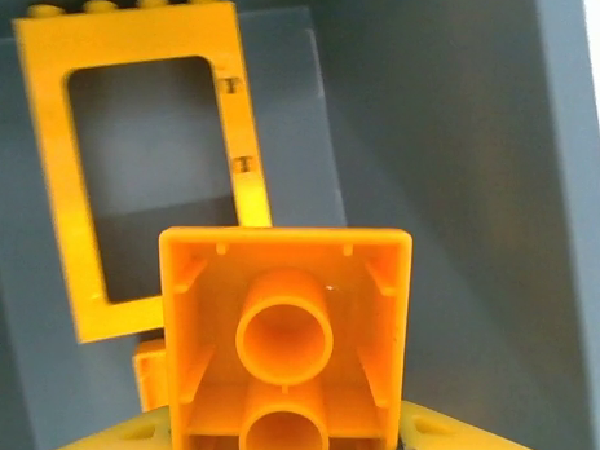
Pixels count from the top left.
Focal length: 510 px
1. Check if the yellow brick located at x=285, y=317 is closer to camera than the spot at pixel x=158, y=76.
Yep.
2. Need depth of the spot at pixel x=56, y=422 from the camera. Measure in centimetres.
17.4 cm.
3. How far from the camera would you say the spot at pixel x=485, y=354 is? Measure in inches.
5.1 in.
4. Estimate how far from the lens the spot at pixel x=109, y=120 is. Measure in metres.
0.177 m.
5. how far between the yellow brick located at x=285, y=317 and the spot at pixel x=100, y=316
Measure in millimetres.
92 mm.
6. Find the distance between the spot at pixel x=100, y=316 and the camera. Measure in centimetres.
14.9 cm.
